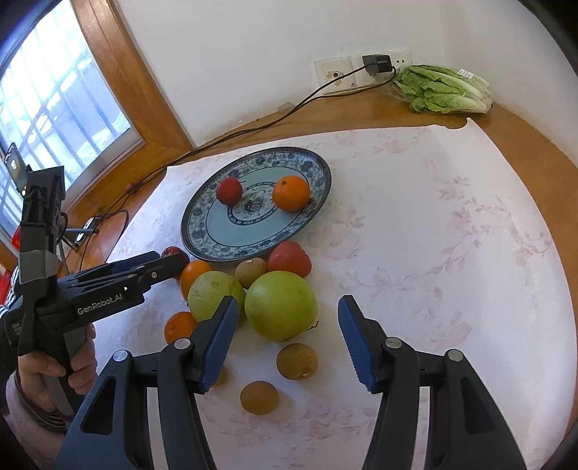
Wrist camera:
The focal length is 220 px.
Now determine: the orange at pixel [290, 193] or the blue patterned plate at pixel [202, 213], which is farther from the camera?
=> the blue patterned plate
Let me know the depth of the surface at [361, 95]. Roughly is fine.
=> 0.39 m
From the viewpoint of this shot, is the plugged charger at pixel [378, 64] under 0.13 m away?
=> no
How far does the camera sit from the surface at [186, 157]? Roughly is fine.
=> 0.45 m
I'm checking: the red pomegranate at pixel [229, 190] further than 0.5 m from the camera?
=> no
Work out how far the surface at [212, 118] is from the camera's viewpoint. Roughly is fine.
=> 0.43 m
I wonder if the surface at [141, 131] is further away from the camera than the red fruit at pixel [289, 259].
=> yes
